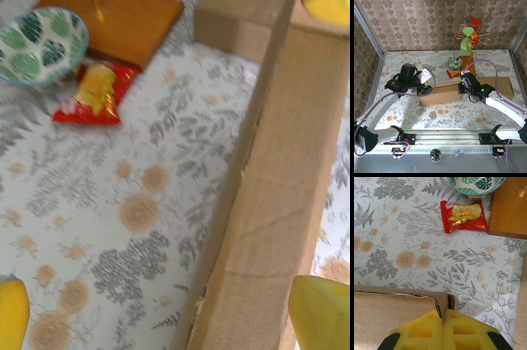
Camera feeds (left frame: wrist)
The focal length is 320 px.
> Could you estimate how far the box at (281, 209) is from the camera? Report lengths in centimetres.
approx. 16.3 cm
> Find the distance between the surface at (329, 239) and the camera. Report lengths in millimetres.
approx. 317 mm
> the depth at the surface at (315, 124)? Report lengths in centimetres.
approx. 18.2 cm
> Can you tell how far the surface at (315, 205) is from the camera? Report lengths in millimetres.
approx. 166 mm
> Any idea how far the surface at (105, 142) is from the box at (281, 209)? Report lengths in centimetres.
approx. 26.2 cm
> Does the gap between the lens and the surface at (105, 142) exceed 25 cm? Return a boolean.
true
